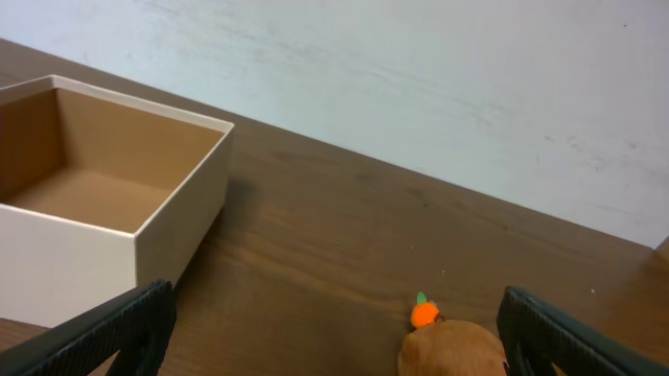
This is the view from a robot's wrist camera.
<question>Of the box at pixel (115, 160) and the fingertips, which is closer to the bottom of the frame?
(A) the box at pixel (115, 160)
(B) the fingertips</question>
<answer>(B)</answer>
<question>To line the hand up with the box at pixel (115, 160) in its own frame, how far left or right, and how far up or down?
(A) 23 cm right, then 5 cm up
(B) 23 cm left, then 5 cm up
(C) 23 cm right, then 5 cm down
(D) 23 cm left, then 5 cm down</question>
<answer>(D)</answer>
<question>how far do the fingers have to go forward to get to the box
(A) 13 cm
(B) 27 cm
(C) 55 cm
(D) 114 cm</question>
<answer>(B)</answer>
